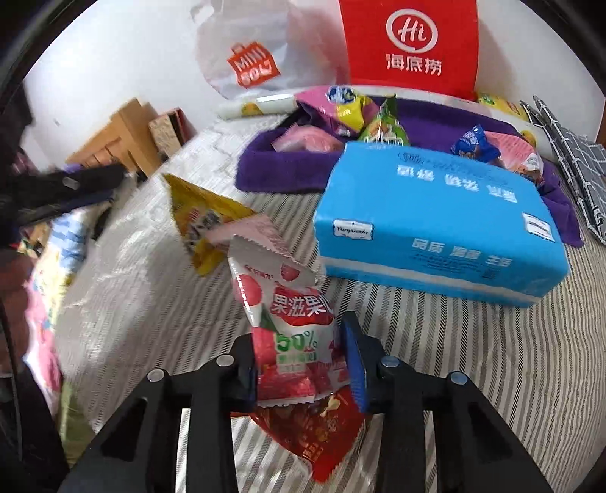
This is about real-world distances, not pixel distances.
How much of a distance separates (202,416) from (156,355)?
0.12m

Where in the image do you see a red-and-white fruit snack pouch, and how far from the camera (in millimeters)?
[295,322], 91 millimeters

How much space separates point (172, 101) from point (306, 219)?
0.76 metres

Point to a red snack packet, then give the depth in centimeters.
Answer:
(318,436), 7.8 centimeters

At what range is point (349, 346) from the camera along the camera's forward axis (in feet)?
0.32

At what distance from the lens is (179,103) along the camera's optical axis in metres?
0.56

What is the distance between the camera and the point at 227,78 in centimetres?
34.1

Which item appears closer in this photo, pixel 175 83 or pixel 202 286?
pixel 202 286

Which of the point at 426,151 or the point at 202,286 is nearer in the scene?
the point at 426,151

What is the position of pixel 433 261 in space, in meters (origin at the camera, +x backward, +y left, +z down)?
(-0.106, -0.063, 0.002)

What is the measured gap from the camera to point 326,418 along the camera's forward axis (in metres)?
0.08

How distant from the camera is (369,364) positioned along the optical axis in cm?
7.6

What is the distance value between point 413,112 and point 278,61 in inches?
9.49

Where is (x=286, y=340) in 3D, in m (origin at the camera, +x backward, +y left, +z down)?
(-0.086, 0.008, 0.032)

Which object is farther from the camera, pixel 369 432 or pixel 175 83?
pixel 175 83

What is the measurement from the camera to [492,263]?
9.0 centimetres

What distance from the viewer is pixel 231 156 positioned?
0.964 feet

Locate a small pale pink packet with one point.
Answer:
(246, 231)

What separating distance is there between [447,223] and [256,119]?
400 millimetres

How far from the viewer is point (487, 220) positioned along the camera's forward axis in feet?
0.30

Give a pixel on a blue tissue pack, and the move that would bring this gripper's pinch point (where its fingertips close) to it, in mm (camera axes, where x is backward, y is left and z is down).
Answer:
(436, 224), offset (33, -58, -52)
